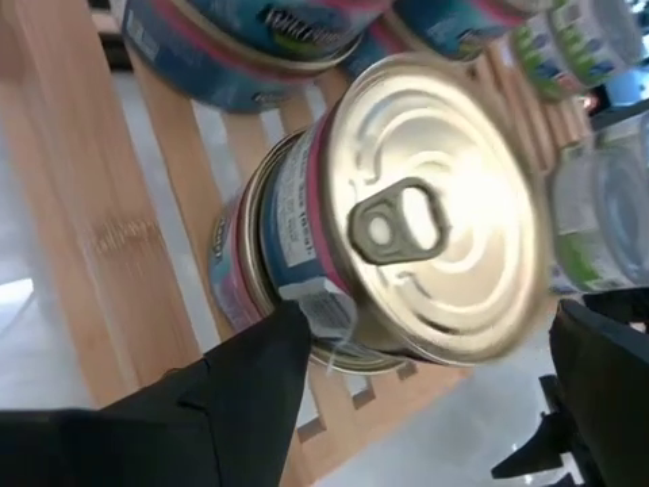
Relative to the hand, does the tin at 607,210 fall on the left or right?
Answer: right
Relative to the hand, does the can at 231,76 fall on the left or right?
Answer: left
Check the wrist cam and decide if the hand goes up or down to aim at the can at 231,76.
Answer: up
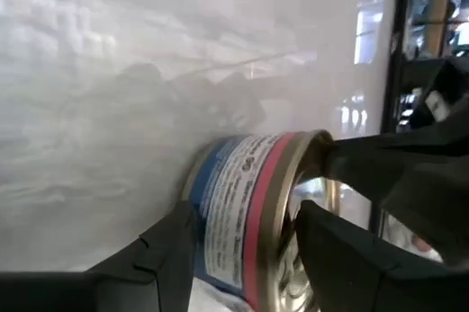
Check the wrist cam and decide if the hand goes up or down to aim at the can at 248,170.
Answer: up
